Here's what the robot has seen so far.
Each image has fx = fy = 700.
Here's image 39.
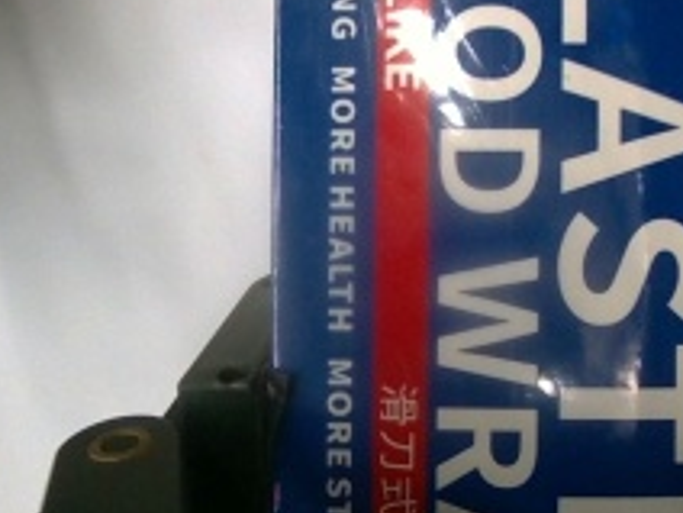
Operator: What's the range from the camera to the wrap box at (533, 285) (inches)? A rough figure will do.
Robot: About 3 inches
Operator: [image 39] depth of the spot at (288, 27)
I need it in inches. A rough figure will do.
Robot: About 3 inches
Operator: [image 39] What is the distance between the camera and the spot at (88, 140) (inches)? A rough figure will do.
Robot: About 8 inches
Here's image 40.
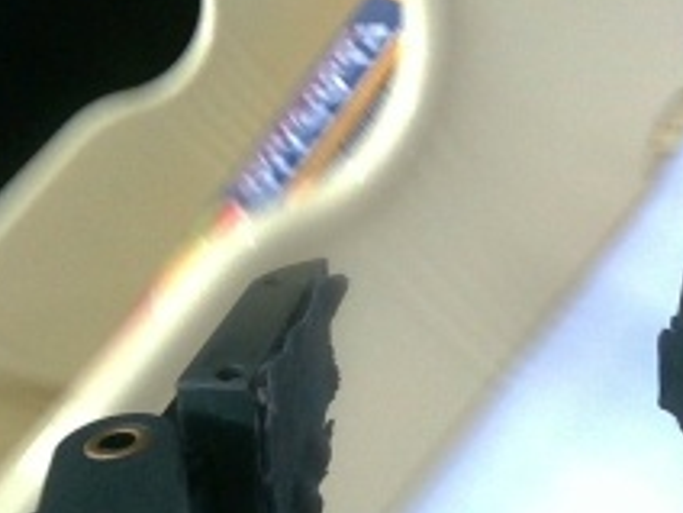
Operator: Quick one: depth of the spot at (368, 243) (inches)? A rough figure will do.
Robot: About 9 inches
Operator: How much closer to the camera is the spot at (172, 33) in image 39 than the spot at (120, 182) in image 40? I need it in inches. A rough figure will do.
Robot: 8 inches
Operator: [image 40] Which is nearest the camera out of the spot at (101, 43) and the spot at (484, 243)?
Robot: The spot at (484, 243)
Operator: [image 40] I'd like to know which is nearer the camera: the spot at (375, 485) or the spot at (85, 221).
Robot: The spot at (375, 485)
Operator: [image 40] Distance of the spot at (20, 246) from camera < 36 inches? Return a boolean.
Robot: True
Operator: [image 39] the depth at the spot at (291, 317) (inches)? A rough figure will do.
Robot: About 3 inches
